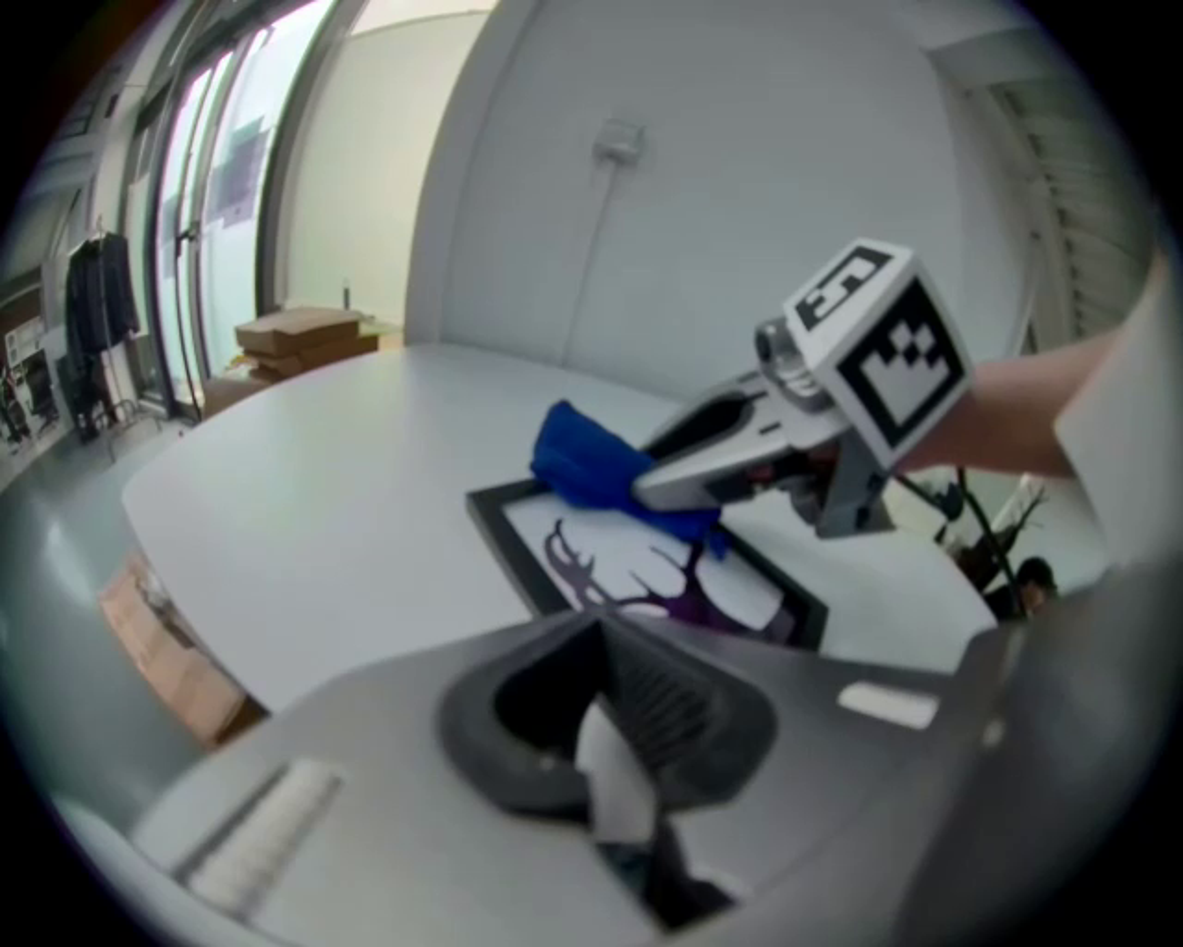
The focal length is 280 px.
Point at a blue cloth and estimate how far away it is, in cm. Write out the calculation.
Pixel: (581, 459)
Opposite edges: (540, 433), (721, 554)
Span in the image = √((721 − 540)² + (554 − 433)²) = 218 px
Physical span ≈ 14.9 cm
Depth = focal length × physical span ÷ span in the image = 280 × 14.9 ÷ 218 = 19.1 cm
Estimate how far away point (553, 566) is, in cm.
13.9
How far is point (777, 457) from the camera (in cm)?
12.1
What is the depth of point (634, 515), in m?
0.190
